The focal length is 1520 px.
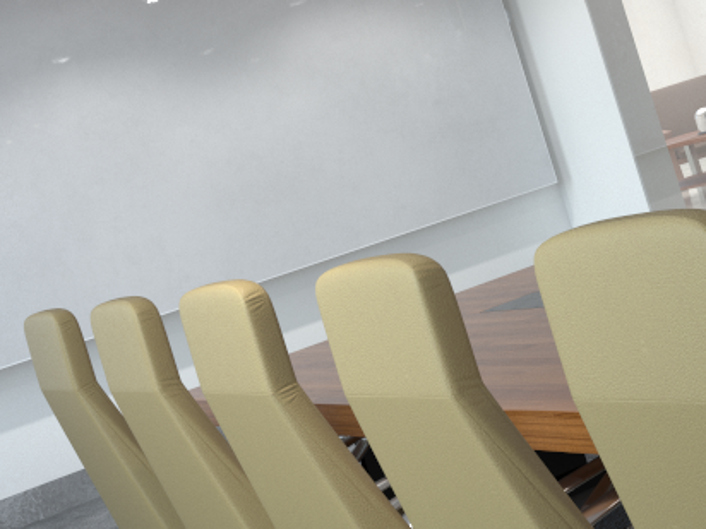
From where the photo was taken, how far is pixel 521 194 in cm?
1109

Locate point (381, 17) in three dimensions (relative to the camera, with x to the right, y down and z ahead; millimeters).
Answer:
(202, -1750, 10684)

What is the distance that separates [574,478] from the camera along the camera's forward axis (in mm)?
3653

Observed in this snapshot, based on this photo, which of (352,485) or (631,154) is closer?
(352,485)

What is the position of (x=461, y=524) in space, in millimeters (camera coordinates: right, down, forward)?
(206, 491, 2959)

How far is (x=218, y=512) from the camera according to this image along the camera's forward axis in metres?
4.26

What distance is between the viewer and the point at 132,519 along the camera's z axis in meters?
5.13

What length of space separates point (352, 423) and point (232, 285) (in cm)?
124

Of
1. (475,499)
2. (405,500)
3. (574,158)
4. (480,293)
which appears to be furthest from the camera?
(574,158)

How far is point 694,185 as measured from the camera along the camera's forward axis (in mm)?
10096

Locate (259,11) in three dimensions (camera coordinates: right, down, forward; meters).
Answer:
(-0.64, -1.73, 10.27)

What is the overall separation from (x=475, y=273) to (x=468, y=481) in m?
8.32

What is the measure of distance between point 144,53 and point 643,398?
8.05m

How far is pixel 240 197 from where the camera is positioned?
33.2 ft

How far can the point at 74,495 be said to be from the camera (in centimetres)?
971

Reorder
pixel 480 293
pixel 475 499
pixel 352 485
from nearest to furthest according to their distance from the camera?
pixel 475 499 → pixel 352 485 → pixel 480 293

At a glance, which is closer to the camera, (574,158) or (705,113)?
(705,113)

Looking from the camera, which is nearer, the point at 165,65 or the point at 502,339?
the point at 502,339

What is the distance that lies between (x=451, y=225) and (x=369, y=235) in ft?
2.65

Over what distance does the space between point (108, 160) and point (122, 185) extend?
0.19 m

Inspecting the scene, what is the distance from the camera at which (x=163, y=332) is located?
13.6ft

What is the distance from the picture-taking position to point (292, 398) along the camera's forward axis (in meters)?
3.45

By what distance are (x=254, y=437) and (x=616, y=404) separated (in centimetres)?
154
